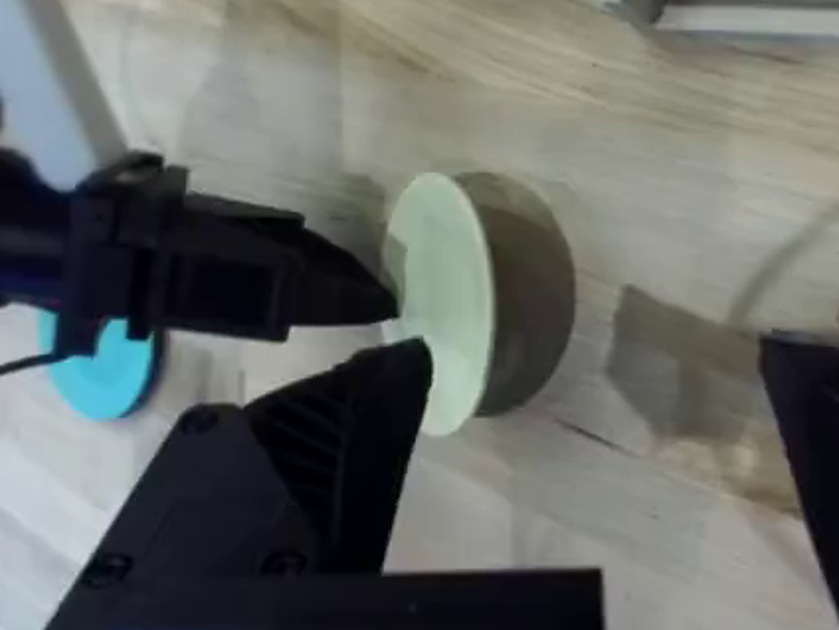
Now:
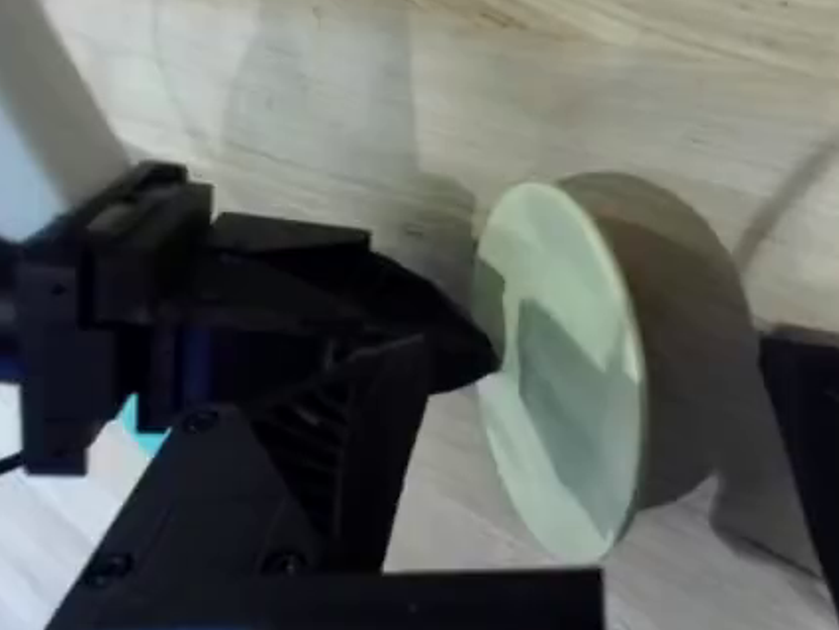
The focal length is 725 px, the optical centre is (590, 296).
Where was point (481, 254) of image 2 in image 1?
[390, 230]
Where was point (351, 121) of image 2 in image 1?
[291, 134]
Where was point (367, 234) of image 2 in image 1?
[301, 216]
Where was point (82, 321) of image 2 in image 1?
[111, 241]
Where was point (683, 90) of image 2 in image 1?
[532, 118]
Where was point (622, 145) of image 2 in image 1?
[491, 154]
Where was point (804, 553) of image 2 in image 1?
[605, 431]
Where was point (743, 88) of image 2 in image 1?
[569, 118]
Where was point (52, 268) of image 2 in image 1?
[96, 201]
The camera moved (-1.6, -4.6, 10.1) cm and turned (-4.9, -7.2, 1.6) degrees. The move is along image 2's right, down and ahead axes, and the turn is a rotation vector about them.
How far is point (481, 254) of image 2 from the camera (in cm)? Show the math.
In image 1: (390, 230)
Lens distortion: small
Corrected for the turn = (390, 230) rotated by (4.9, 7.2, -1.6) degrees = (481, 174)
Parallax in y = 174 - 254 = -80 px
Pixels from centre = 174 - 296 = -122 px
Depth = (focal length · move down - pixels from centre · move ahead) / parallax = (725 · (-4.6) - (-122) · 10.1) / (-80) = (-3335 - (-1232.2)) / (-80) = -2102.8 / (-80) = 26.3 cm
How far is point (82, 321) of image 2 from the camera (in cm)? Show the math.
In image 1: (111, 241)
Lens distortion: small
Corrected for the turn = (111, 241) rotated by (4.9, 7.2, -1.6) degrees = (227, 196)
Parallax in x = 227 - 82 = 145 px
Pixels from centre = 227 - 590 = -363 px
Depth = (focal length · move right - pixels from centre · move ahead) / parallax = (725 · (-1.6) - (-363) · 10.1) / 145 = (-1160 - (-3666.3)) / 145 = 2506.3 / 145 = 17.3 cm
